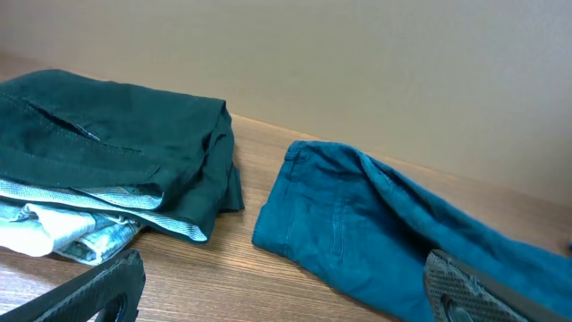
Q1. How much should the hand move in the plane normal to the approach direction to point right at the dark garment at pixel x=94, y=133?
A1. 204 mm left, then 35 mm down

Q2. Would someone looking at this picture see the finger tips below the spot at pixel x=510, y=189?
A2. yes

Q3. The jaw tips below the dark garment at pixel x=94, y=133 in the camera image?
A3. yes

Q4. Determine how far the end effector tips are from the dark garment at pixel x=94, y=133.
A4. 299 mm

